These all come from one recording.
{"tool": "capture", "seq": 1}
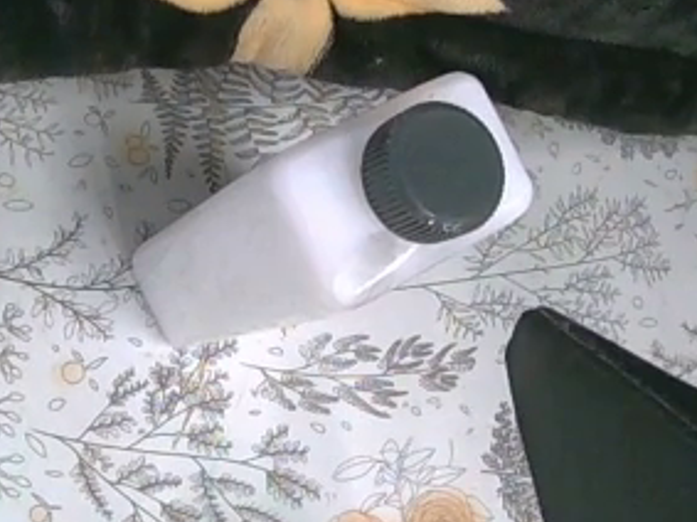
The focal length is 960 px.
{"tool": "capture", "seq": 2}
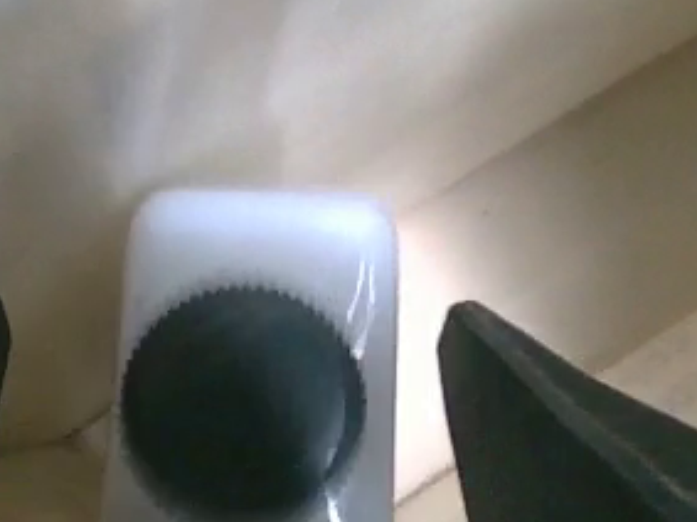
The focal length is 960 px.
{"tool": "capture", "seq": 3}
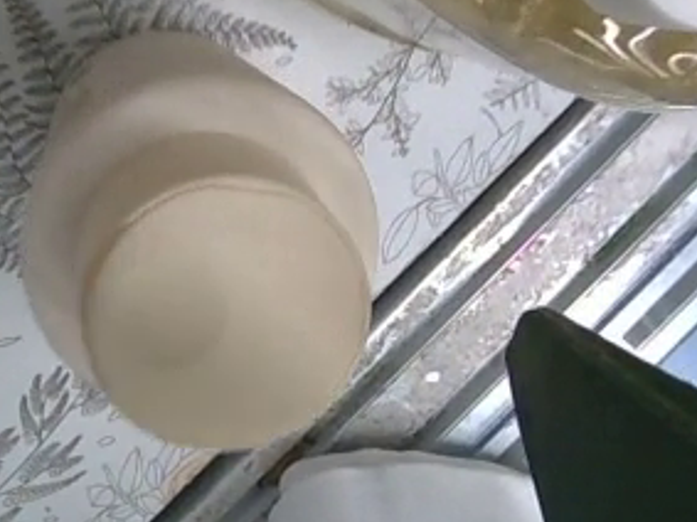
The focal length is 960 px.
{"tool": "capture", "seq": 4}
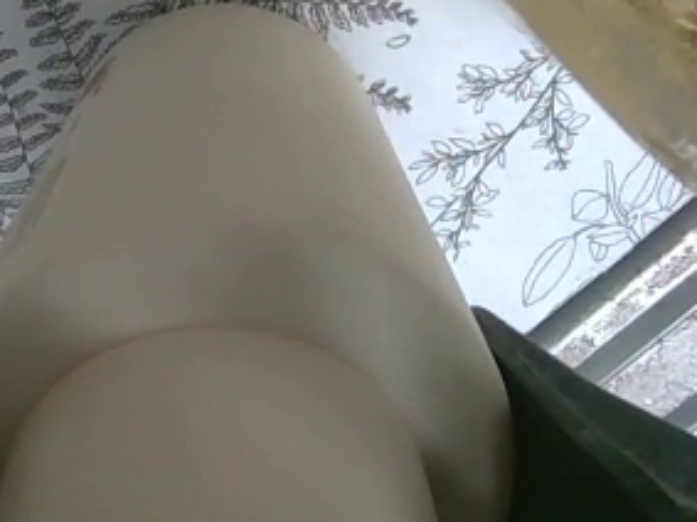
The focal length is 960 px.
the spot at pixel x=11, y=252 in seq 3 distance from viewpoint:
0.292 metres
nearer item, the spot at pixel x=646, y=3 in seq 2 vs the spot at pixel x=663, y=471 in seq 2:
the spot at pixel x=663, y=471 in seq 2
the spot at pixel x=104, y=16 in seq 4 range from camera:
0.201 metres
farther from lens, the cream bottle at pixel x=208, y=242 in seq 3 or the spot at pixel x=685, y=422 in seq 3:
the cream bottle at pixel x=208, y=242 in seq 3
